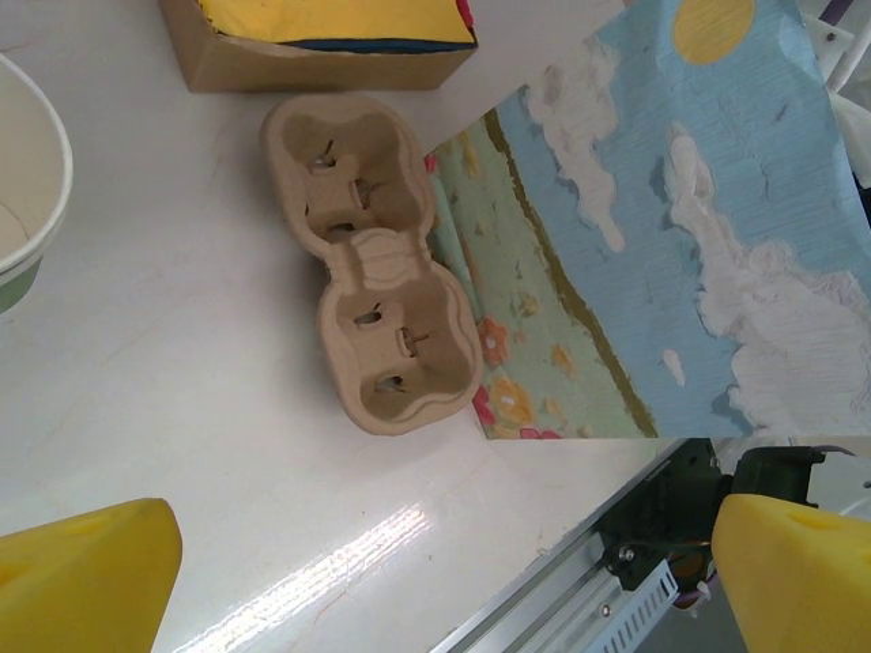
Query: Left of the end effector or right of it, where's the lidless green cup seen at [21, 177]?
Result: Left.
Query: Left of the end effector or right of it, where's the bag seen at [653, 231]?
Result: Right.
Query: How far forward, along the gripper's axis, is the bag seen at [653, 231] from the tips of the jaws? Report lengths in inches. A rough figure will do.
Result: 7 inches.
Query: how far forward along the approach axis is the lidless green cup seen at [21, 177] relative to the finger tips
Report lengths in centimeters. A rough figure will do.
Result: 15 centimeters.
